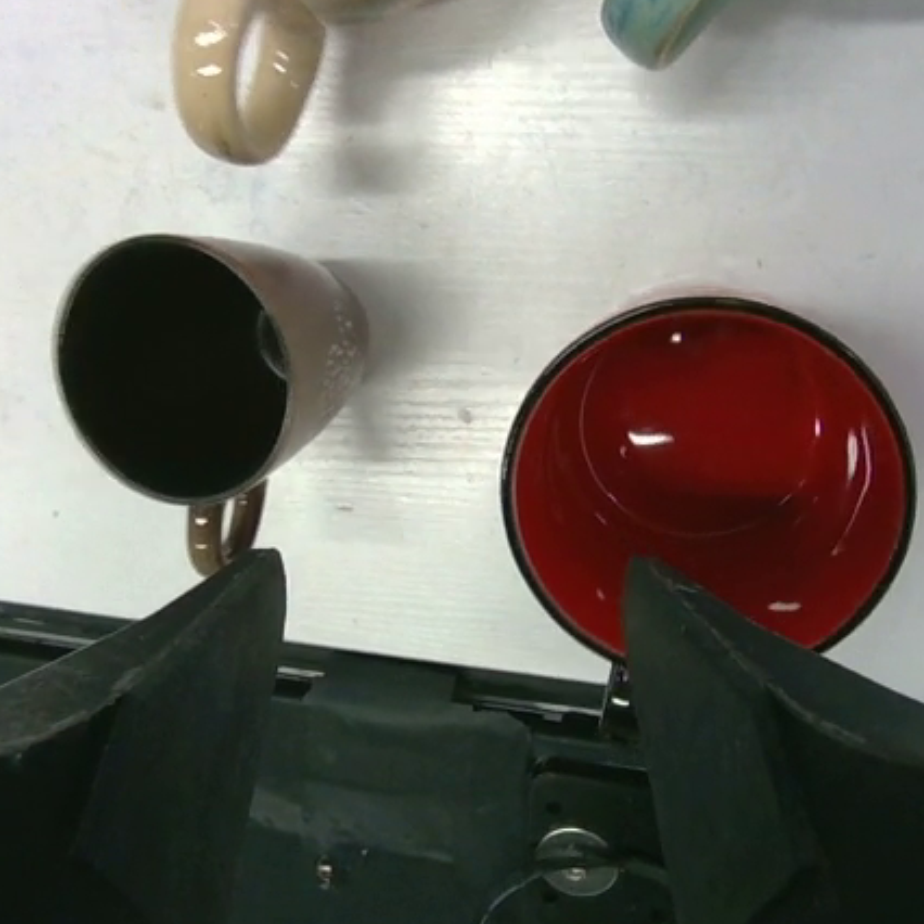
Seen in this image, does the gripper lie left or right of the dark brown mug @ (202, 371)?
[A] left
[B] right
[B]
Which way, right or left, must a person slide the red mug @ (708, 480) in this image to put it in line with the gripper?
[A] right
[B] left
[B]
